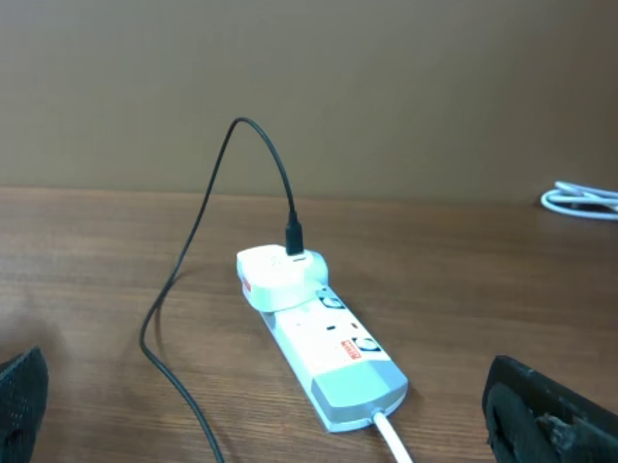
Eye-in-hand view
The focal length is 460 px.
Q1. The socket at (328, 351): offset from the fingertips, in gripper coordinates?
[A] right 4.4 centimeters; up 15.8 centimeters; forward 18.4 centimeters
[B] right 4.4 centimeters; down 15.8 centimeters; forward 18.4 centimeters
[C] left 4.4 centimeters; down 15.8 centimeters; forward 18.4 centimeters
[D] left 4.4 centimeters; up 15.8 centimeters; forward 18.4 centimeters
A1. B

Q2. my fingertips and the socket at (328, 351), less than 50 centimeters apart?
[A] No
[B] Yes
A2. B

